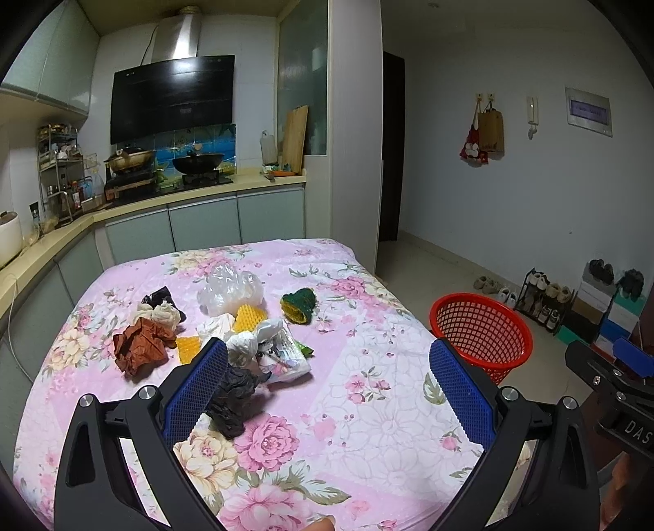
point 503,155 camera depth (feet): 5
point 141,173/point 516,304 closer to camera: point 141,173
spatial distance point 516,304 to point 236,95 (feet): 8
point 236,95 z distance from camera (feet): 4
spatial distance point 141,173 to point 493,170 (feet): 8
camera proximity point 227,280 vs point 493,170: point 227,280
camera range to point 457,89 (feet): 5
